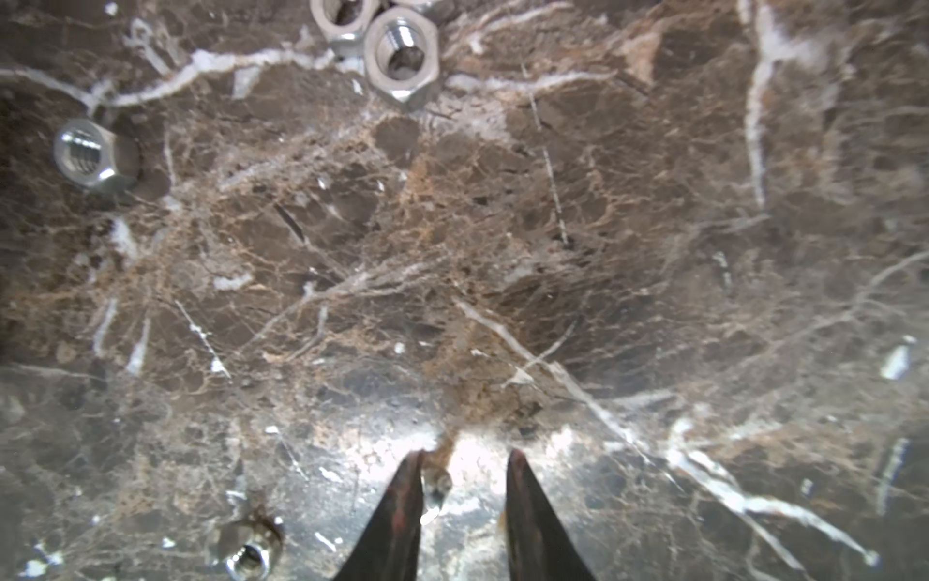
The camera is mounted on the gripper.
(1) To come at the silver nut located at x=95, y=154 from its side facing away from the gripper, should you approach it from its right or left, in the camera's view?
Solution: Left.
(2) If the gripper slid straight sideways into the silver nut located at x=95, y=154, which side of the silver nut located at x=95, y=154, as the camera sees it, would take the hit, right or left?
Solution: Right.
